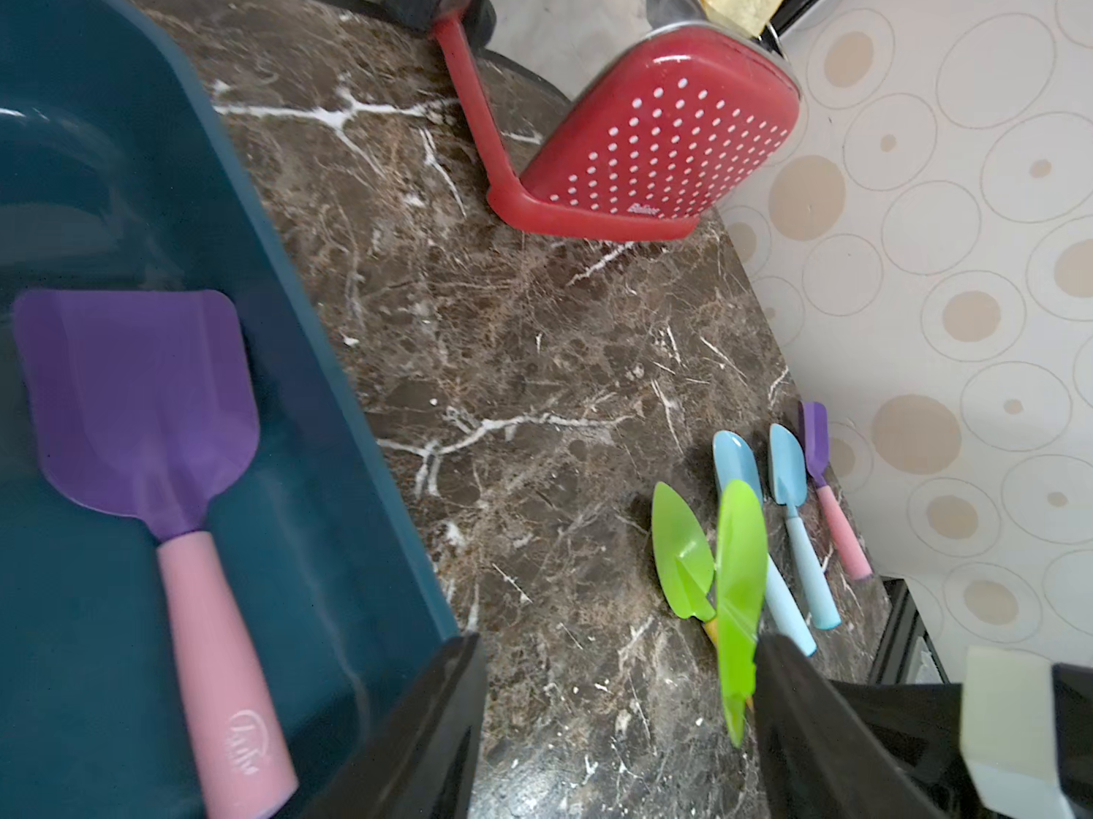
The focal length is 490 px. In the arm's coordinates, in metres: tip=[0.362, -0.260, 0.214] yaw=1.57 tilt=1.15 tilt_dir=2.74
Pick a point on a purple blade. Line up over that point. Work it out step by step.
Purple blade: at (142, 406)
Where the gripper would land: (330, 674)
Error right in the picture ~ -0.098 m
Error up in the picture ~ 0.089 m
Picture right, in the arm's axes = (cos(yaw), sin(yaw)) = (cos(1.57), sin(1.57)) = (0.001, 1.000)
Picture up, in the arm's axes = (-sin(yaw), cos(yaw)) = (-1.000, 0.001)
Move = error right * picture right + error up * picture up = -0.098 * (0.001, 1.000) + 0.089 * (-1.000, 0.001) = (-0.089, -0.098) m
New position = tip + move = (0.362, -0.260) + (-0.089, -0.098) = (0.273, -0.358) m
Length of the move = sqrt((-0.089)**2 + (-0.098)**2) = 0.132 m
Lined up already (within 0.02 m)? 0.132 >= 0.02, so no
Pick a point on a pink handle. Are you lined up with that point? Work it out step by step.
Pink handle: at (230, 720)
Where the gripper would land: (330, 674)
Error right in the picture ~ -0.036 m
Error up in the picture ~ -0.014 m
Picture right, in the arm's axes = (cos(yaw), sin(yaw)) = (cos(1.57), sin(1.57)) = (0.001, 1.000)
Picture up, in the arm's axes = (-sin(yaw), cos(yaw)) = (-1.000, 0.001)
Move = error right * picture right + error up * picture up = -0.036 * (0.001, 1.000) + (-0.014) * (-1.000, 0.001) = (0.014, -0.036) m
New position = tip + move = (0.362, -0.260) + (0.014, -0.036) = (0.376, -0.296) m
Length of the move = sqrt(0.014**2 + (-0.036)**2) = 0.039 m
Lined up (within 0.02 m)? 0.039 >= 0.02, so no
